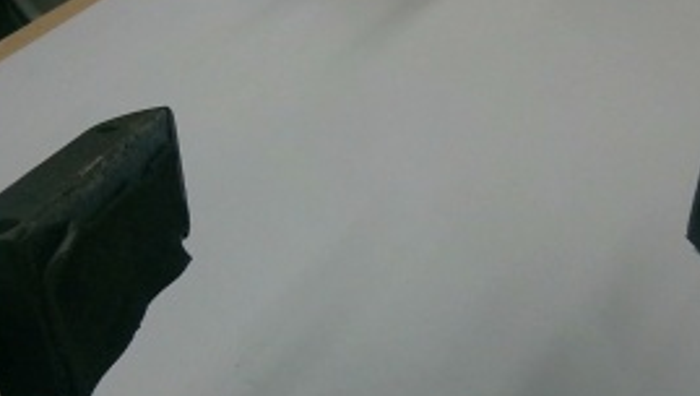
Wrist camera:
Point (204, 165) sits 23.3 cm from the camera.
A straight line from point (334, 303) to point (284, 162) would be 7.0 cm long.
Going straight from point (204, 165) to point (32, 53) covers 21.0 cm.
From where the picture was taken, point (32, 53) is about 36.7 cm away.
